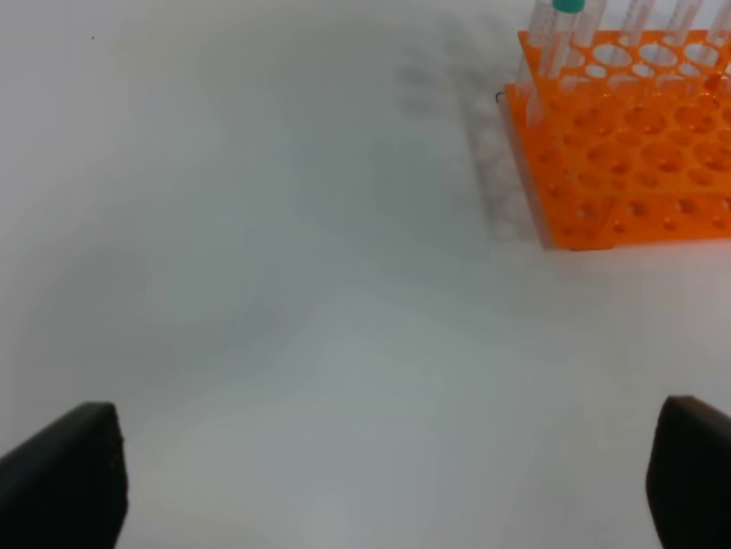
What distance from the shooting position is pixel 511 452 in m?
0.38

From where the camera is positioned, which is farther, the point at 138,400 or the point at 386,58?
the point at 386,58

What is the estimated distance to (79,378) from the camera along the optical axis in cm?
39.6

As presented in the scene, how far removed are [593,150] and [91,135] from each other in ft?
1.19

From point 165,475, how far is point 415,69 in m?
0.53

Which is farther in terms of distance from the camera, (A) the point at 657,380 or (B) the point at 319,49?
(B) the point at 319,49

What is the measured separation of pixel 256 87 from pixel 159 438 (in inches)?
19.17

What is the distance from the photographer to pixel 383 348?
421 millimetres

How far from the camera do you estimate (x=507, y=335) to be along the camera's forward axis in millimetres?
432

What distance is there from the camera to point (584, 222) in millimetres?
466

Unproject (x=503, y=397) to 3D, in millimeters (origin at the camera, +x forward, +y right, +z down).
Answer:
(405, 78, 70)

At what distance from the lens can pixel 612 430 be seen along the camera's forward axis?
0.11m

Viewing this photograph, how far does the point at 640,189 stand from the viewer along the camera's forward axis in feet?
1.49

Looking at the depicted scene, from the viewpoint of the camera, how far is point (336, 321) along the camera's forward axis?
1.412ft

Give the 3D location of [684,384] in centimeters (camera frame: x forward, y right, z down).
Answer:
(41.8, 18.8, 6.4)

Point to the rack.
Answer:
(640, 150)

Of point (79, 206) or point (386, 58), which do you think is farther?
point (386, 58)

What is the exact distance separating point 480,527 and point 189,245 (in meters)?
0.25
